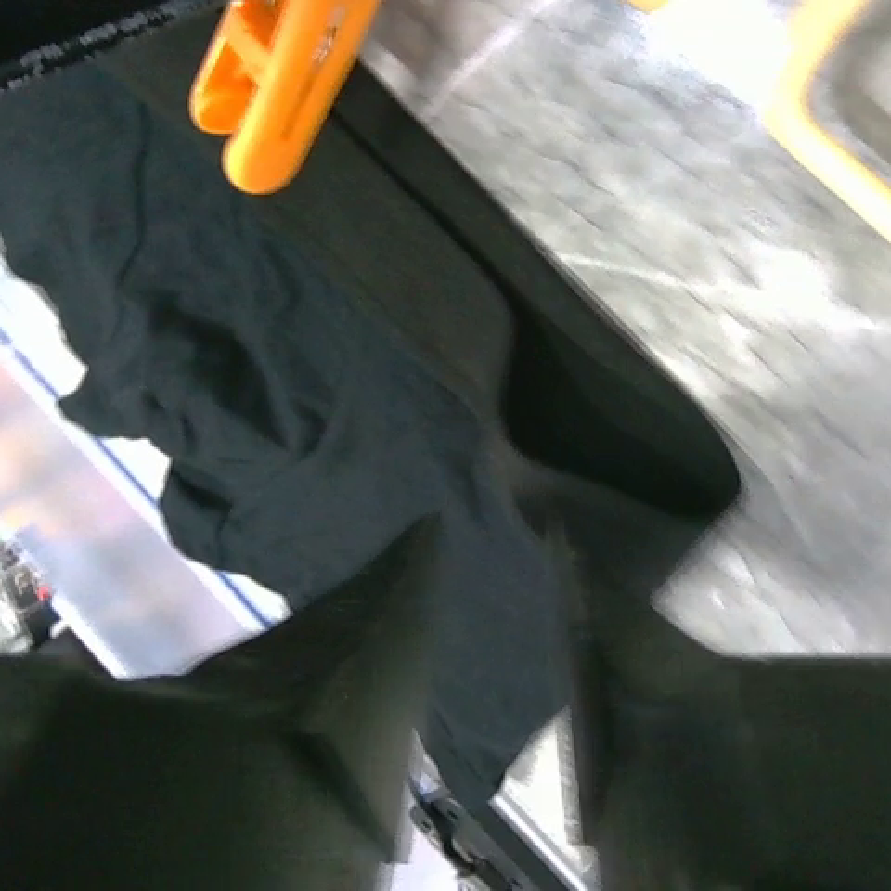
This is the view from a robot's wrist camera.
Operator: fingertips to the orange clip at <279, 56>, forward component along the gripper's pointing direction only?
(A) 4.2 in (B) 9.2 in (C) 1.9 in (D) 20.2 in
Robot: (C)
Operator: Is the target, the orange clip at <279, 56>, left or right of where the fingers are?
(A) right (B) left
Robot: (B)
